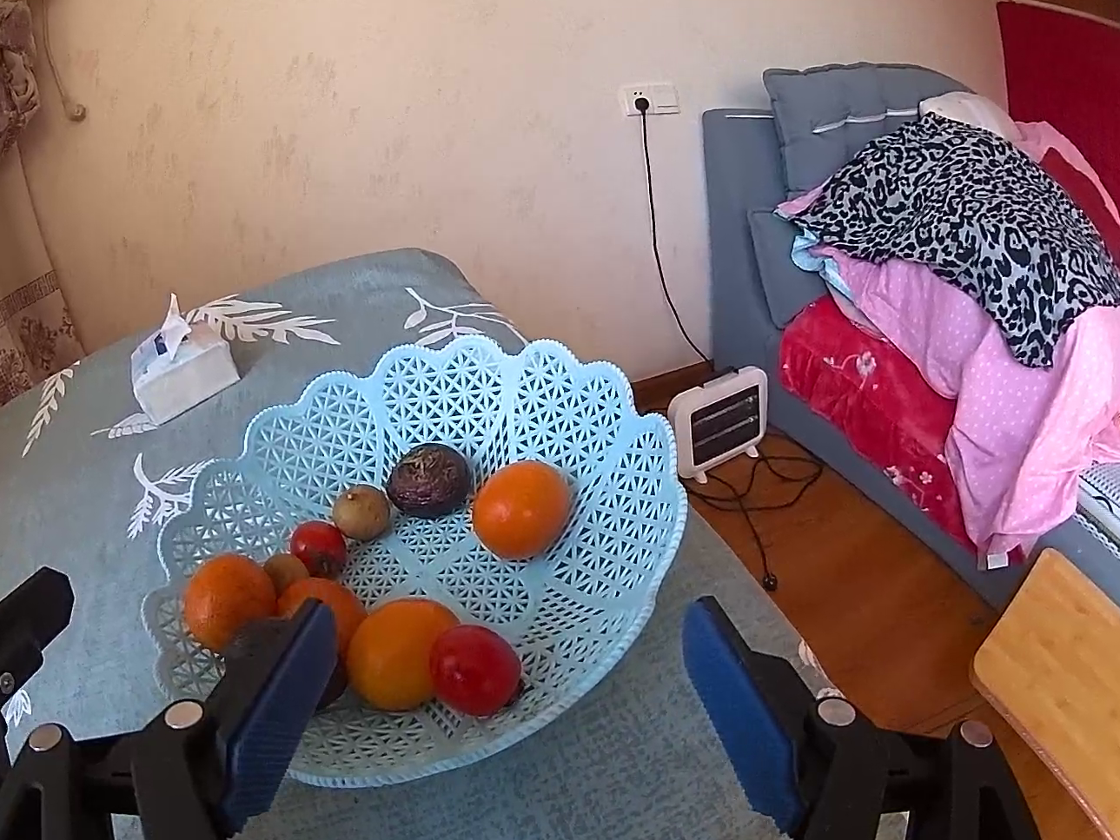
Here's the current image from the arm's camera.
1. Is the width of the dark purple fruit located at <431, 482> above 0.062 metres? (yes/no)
no
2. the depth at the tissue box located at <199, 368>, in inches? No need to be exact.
16 inches.
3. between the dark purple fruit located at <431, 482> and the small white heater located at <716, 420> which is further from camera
The small white heater is farther.
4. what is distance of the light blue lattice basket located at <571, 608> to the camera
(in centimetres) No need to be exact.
I'd say 19 centimetres.
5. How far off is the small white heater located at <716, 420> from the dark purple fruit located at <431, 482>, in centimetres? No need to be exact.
It comes to 117 centimetres.
